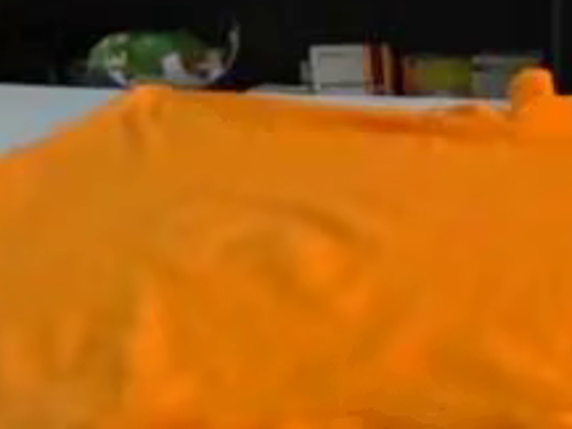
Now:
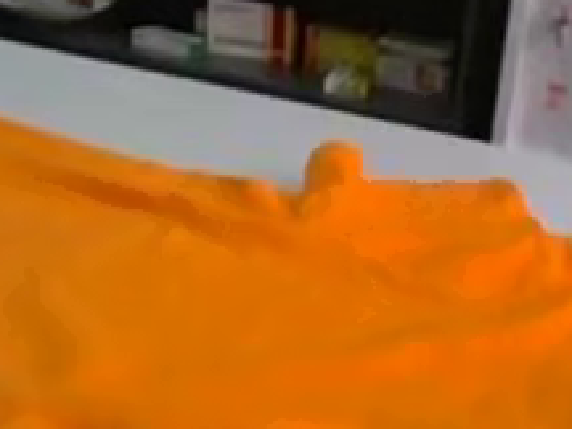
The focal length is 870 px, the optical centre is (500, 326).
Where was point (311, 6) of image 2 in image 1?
[404, 41]
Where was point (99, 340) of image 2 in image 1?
[308, 289]
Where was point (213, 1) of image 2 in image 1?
[314, 50]
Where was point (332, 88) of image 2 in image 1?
hidden
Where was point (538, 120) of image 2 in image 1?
out of view
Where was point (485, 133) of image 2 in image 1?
out of view
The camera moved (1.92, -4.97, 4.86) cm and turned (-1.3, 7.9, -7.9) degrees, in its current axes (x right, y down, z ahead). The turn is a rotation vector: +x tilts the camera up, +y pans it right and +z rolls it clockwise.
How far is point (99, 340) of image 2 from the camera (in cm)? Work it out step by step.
Same point in image 1: (308, 289)
Lens distortion: small
Corrected for the turn = (308, 289) rotated by (1.3, -7.9, 7.9) degrees = (186, 232)
Shift in y = 232 - 340 = -108 px
Pixels from centre = 232 - 326 = -94 px
Depth = (focal length * move down - pixels from centre * move ahead) / shift = (870 * (-4.97) - (-94) * 4.86) / (-108) = (-4323.9 - (-456.84)) / (-108) = -3867.06 / (-108) = 35.8 cm
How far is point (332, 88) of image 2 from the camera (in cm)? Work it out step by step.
Same point in image 1: hidden, so can't triangulate
Depth by eye: about 170.7 cm
